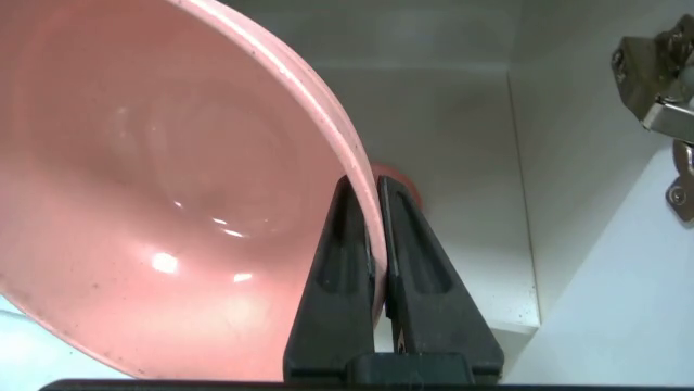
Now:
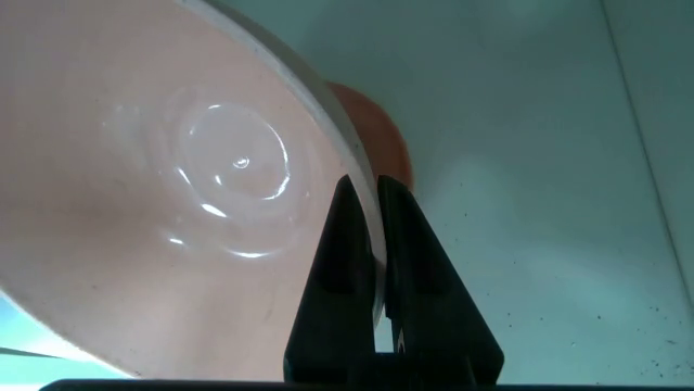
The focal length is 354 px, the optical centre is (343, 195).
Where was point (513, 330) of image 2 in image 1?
[463, 281]
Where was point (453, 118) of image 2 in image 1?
[445, 192]
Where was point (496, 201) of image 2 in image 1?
[461, 231]
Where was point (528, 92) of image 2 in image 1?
[483, 186]
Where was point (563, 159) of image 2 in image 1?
[496, 217]
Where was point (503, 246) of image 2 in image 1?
[463, 249]
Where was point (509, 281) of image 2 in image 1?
[463, 263]
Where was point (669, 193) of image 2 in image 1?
[534, 230]
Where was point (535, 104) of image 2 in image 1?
[486, 192]
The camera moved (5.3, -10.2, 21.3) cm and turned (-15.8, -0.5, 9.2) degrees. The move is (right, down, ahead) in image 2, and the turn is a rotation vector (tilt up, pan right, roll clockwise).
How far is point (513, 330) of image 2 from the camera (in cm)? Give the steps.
Match in image 1: (463, 281)
Lens distortion: small
With the camera's turn undone = (463, 281) rotated by (15.8, 0.5, -9.2) degrees = (468, 162)
Shift in y = 162 - 330 = -168 px
Pixels from centre = 162 - 195 = -33 px
Depth = (focal length * move down - pixels from centre * move ahead) / shift = (354 * (-10.2) - (-33) * 21.3) / (-168) = (-3610.8 - (-702.9)) / (-168) = -2907.9 / (-168) = 17.3 cm
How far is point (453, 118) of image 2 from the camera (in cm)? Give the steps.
Match in image 1: (445, 192)
Lens distortion: small
With the camera's turn undone = (445, 192) rotated by (15.8, 0.5, -9.2) degrees = (443, 74)
Shift in y = 74 - 118 = -44 px
Pixels from centre = 74 - 195 = -121 px
Depth = (focal length * move down - pixels from centre * move ahead) / shift = (354 * (-10.2) - (-121) * 21.3) / (-44) = (-3610.8 - (-2577.3)) / (-44) = -1033.5 / (-44) = 23.5 cm
